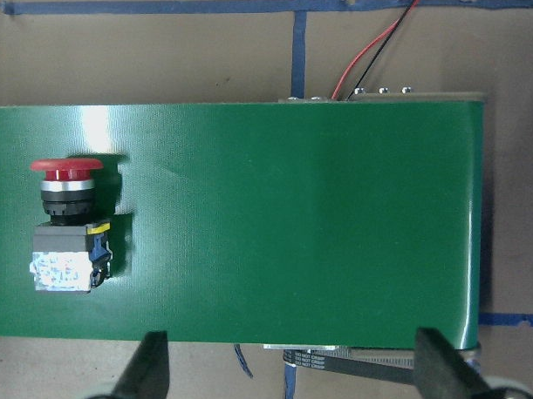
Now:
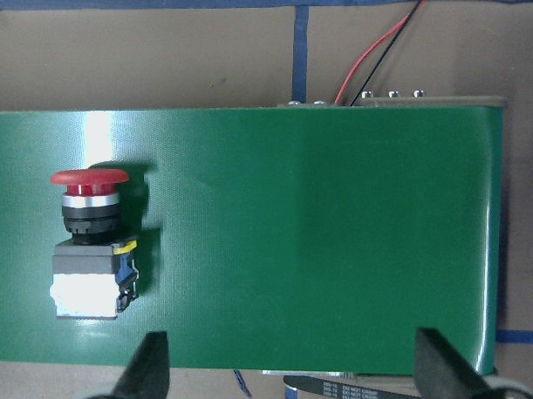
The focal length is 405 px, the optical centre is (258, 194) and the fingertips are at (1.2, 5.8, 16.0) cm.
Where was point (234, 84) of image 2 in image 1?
[237, 82]
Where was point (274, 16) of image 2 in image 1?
[274, 20]
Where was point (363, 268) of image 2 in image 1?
[354, 253]
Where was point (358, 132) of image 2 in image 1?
[351, 125]
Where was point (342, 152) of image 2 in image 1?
[335, 143]
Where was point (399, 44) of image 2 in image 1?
[391, 46]
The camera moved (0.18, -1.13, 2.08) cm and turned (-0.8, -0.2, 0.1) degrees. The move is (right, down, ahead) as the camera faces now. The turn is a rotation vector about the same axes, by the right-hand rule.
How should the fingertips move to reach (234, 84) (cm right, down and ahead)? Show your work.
In image 1: (237, 82)
Lens distortion: small
Without the rotation = (237, 82) rotated by (0.8, 0.2, -0.1) degrees = (238, 76)
Parallax in y = 76 − 84 = -8 px, too small to triangulate
Estimated depth ≈ 29.5 cm
Right of the camera = (x − centre x) × depth ÷ focal length = (234 − 258) × 29.5 ÷ 405 = -1.7 cm
Down from the camera = (y − centre y) × depth ÷ focal length = (84 − 194) × 29.5 ÷ 405 = -8.0 cm
From the fingertips = (right, down, depth) − fingertips = (-1.7, -8.0, 29.5) − (1.2, 5.8, 16.0) = (-2.9, -13.8, 13.5) cm
Is that point where the fingertips would close? no
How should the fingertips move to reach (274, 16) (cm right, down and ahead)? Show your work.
In image 1: (274, 20)
Lens distortion: small
Without the rotation = (274, 20) rotated by (0.8, 0.2, -0.1) degrees = (275, 13)
Parallax in y = 13 − 16 = -3 px, too small to triangulate
Estimated depth ≈ 28.9 cm
Right of the camera = (x − centre x) × depth ÷ focal length = (274 − 258) × 28.9 ÷ 405 = 1.1 cm
Down from the camera = (y − centre y) × depth ÷ focal length = (16 − 194) × 28.9 ÷ 405 = -12.7 cm
From the fingertips = (right, down, depth) − fingertips = (1.1, -12.7, 28.9) − (1.2, 5.8, 16.0) = (-0.1, -18.5, 12.9) cm
Is that point where the fingertips would close? no
